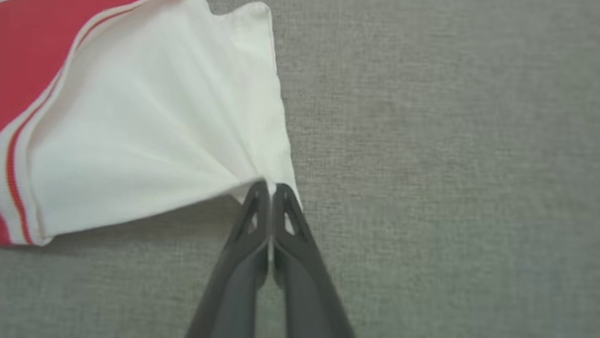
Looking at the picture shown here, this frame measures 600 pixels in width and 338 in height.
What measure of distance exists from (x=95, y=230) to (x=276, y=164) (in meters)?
0.080

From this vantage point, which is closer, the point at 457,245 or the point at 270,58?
the point at 457,245

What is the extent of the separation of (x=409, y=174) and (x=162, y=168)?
0.338 feet

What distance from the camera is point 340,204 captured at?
13.4 centimetres

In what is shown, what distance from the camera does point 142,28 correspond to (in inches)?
6.08

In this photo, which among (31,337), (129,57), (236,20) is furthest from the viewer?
(236,20)

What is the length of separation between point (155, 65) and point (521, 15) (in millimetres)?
201

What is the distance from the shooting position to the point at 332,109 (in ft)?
0.508

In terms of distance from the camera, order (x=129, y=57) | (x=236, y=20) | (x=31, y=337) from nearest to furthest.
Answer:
(x=31, y=337)
(x=129, y=57)
(x=236, y=20)

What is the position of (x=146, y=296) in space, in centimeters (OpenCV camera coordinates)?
(-5.6, 4.7, 11.3)

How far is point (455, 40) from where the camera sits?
0.177 m

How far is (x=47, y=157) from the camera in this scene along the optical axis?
0.123 m

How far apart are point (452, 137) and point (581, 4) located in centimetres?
13.9

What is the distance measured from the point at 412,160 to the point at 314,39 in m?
0.083

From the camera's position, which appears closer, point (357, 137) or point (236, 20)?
point (357, 137)

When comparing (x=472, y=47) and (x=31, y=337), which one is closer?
(x=31, y=337)

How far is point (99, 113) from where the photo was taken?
0.136 m

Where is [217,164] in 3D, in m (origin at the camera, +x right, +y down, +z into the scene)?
(-0.034, -0.002, 0.133)

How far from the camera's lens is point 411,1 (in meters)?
0.190

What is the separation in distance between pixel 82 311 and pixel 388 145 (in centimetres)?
13.9

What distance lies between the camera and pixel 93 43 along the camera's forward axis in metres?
0.149

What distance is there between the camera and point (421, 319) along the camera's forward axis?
11.9cm

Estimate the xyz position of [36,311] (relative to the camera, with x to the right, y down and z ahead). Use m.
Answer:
(-0.099, 0.054, 0.110)
